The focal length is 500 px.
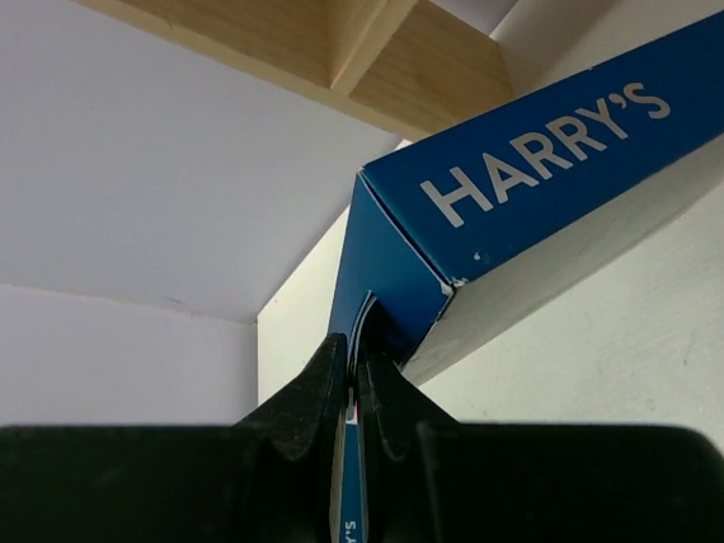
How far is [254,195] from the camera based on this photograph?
2.409 ft

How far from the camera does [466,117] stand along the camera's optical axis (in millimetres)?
427

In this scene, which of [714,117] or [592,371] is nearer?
[714,117]

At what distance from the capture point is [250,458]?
38 millimetres

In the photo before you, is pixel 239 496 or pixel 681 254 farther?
pixel 681 254

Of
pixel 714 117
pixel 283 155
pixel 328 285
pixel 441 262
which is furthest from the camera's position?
pixel 328 285

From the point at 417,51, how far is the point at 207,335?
0.725 m

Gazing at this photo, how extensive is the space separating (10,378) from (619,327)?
0.841 metres

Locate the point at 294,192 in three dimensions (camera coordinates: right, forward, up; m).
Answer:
(-0.101, 0.740, 0.116)

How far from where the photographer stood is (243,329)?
103.1 centimetres

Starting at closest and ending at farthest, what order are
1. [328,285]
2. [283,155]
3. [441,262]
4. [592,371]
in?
[441,262] < [592,371] < [283,155] < [328,285]

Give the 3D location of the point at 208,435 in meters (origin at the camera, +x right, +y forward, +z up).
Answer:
(-0.011, 0.034, -0.011)

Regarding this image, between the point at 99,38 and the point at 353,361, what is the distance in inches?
21.10

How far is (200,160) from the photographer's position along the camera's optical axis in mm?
667

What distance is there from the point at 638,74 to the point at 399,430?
0.115m

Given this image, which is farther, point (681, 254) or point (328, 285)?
point (328, 285)

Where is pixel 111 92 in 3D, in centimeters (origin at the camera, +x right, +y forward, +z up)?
(-28.6, 56.2, 20.4)

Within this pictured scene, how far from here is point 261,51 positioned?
1.056 feet

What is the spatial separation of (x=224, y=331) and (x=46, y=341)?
31.2 cm

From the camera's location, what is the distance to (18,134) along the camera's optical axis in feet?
1.939

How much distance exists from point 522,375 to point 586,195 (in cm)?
33.5

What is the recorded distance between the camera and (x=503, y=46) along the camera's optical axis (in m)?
0.531

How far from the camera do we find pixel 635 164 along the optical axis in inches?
4.45
